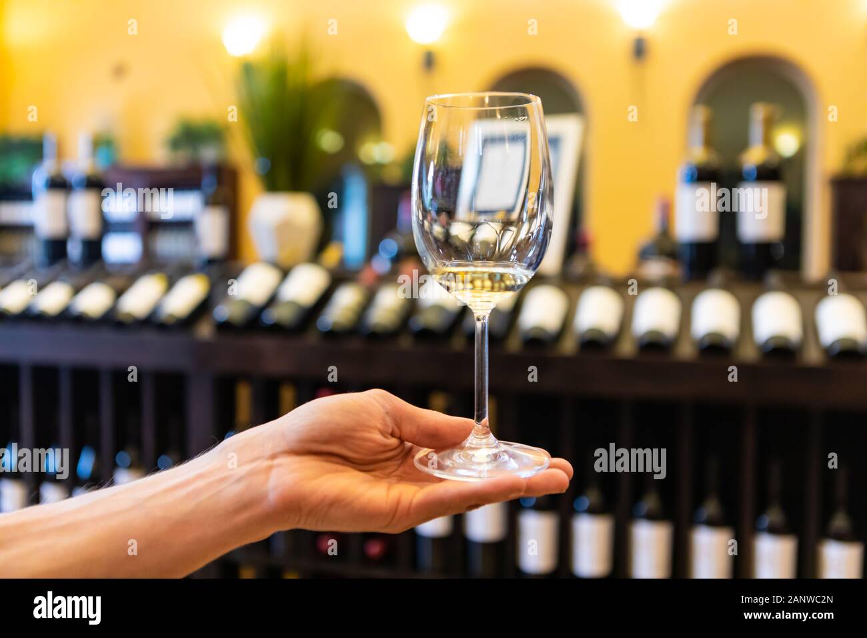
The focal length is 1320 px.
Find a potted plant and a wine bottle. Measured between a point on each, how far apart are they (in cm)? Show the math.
Potted plant: at (287, 149), depth ≈ 255.2 cm
Wine bottle: at (760, 197), depth ≈ 216.7 cm
Difference across the image ≈ 82.8 cm
Depth difference = 255.2 − 216.7 = 38.5 cm
Straight-line distance = √(difference across the image² + depth difference²) = √(82.8² + 38.5²) = 91.3 cm
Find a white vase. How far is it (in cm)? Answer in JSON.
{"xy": [285, 227], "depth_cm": 246.3}
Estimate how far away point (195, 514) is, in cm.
152.4
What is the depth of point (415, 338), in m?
2.18
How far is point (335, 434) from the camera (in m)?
1.52
